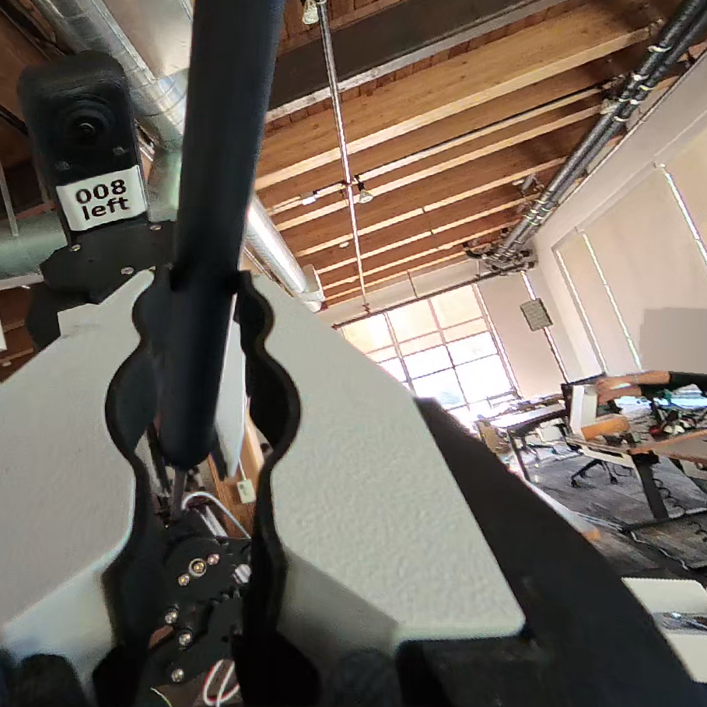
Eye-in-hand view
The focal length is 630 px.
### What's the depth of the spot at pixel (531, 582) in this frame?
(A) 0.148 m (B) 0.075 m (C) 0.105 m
(B) 0.075 m

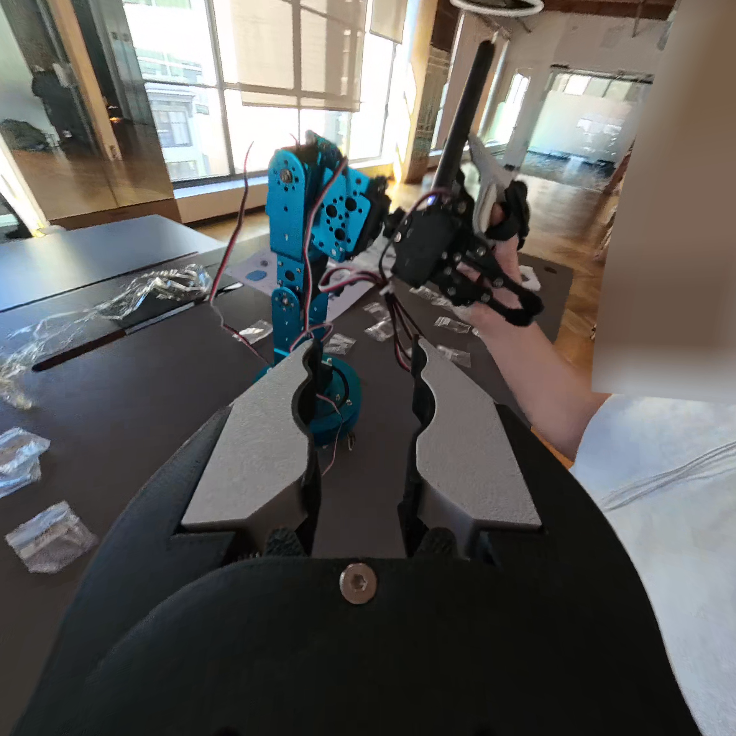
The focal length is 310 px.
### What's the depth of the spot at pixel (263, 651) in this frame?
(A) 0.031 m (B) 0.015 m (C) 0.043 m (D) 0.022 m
(C) 0.043 m

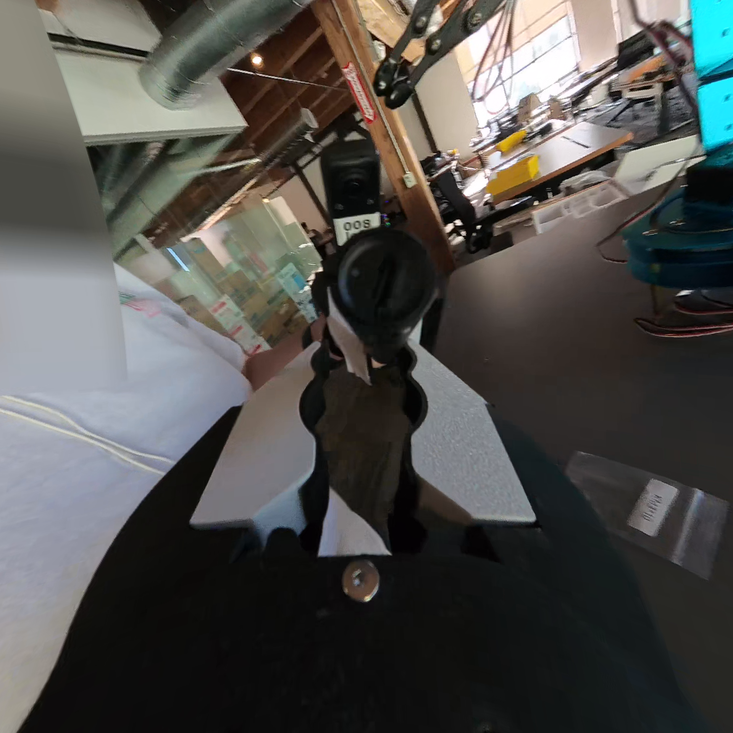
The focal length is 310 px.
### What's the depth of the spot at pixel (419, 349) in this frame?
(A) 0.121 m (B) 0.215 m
(A) 0.121 m

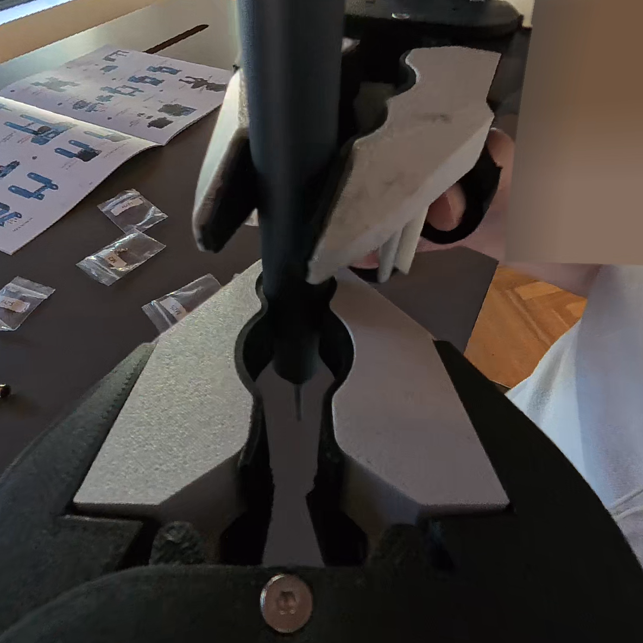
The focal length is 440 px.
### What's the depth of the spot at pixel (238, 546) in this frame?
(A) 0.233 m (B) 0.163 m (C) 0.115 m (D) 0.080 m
(A) 0.233 m

